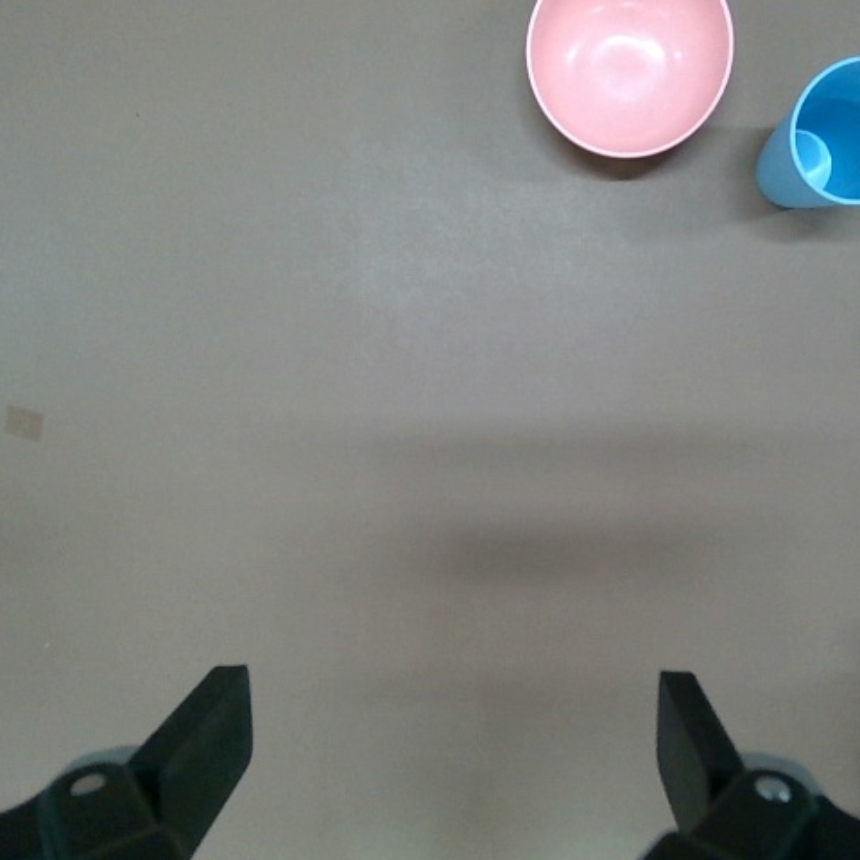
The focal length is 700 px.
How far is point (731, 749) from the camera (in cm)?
11.7
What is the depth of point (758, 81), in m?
0.50
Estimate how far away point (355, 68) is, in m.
0.51
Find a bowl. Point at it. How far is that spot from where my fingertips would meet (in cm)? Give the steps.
Where the fingertips would meet: pixel (460, 685), depth: about 16.4 cm
Bowl: pixel (627, 72), depth: about 48.9 cm
Forward = object depth - fingertip depth = 48.9 - 16.4 = 32.5 cm
Right of the fingertips: about 9.7 cm
Down from the fingertips: about -31.6 cm
Total distance = sqrt(forward^2 + right^2 + down^2) = sqrt(32.5^2 + 9.7^2 + (-31.6)^2) = 46.4 cm
